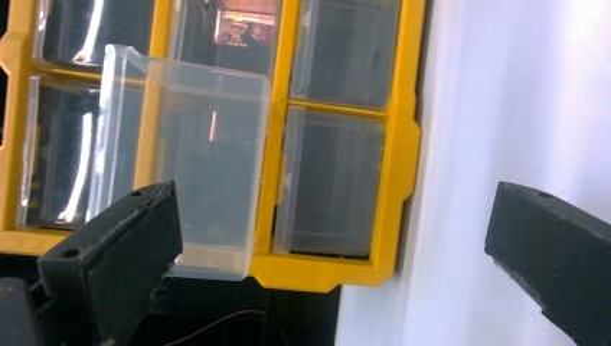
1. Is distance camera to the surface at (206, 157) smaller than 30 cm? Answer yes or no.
yes
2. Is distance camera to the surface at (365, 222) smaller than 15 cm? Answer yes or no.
no
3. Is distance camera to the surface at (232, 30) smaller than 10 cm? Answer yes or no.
no
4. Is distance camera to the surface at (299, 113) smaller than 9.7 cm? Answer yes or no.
no
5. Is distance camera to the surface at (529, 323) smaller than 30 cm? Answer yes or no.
yes
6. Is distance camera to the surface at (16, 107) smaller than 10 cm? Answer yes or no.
no
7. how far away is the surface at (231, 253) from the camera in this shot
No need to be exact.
18 cm
